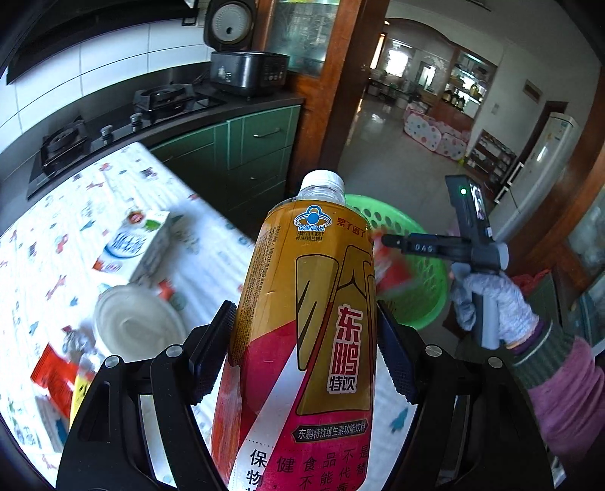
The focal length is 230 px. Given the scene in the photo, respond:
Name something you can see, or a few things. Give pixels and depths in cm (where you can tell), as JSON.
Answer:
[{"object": "crinkly orange wrapper", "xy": [53, 374]}, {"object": "drink bottle", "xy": [306, 340], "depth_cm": 7.6}, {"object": "stiff milk carton", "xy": [132, 245], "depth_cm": 21.1}, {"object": "worktop", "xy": [212, 241], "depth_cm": 28.2}, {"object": "round white lid", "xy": [136, 329], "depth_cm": 16.3}]

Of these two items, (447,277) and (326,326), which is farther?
(447,277)

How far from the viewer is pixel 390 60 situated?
12.864 feet

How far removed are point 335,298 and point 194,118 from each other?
732 mm

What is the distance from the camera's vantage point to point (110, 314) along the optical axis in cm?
14.2

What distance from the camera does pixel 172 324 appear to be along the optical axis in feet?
0.640

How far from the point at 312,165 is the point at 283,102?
38.3cm

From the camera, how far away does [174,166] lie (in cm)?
61.5

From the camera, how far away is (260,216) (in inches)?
48.22

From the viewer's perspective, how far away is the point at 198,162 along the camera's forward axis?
685mm

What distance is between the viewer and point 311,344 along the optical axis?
0.247 feet

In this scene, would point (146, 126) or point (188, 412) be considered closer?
point (188, 412)

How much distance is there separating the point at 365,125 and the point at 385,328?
11.934 feet

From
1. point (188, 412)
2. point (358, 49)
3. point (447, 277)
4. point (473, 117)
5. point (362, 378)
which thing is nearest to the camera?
point (188, 412)

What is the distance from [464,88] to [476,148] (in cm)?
136.5

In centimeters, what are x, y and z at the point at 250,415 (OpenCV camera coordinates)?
(-1.9, 5.9, 6.3)

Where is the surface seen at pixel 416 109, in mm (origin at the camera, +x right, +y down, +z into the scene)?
(2185, -2626, 3634)

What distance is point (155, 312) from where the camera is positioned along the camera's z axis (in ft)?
0.618
